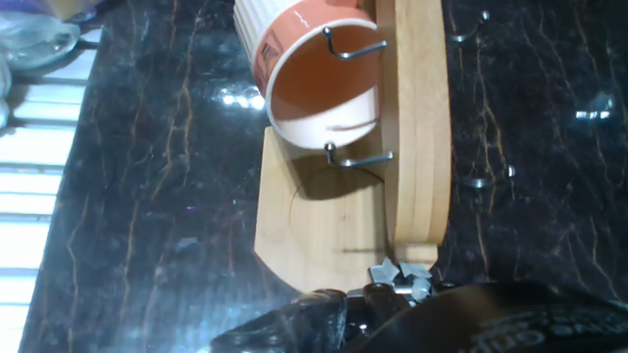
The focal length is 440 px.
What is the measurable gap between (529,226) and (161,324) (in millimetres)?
317

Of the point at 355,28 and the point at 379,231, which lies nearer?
the point at 355,28

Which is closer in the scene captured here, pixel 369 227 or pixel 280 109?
pixel 280 109

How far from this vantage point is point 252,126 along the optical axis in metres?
0.410

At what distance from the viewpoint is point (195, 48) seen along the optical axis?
0.438m

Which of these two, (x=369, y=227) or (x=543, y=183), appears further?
(x=543, y=183)

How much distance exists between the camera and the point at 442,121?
171mm

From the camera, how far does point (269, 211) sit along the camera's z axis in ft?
1.228

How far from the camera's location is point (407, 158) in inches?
6.61

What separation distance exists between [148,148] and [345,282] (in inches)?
8.16

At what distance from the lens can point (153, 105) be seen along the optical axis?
410 mm

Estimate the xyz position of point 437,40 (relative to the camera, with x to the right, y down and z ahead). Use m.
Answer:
(0.047, -0.056, 0.181)

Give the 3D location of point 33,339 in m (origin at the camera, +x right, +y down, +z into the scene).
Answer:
(-0.211, 0.118, 0.326)

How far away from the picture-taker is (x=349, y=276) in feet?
1.172

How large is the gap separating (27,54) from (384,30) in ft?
1.136

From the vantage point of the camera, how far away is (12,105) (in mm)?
398

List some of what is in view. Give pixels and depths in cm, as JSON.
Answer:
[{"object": "cup rack", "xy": [417, 127], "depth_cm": 17.0}]

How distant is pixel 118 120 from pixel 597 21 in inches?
20.44
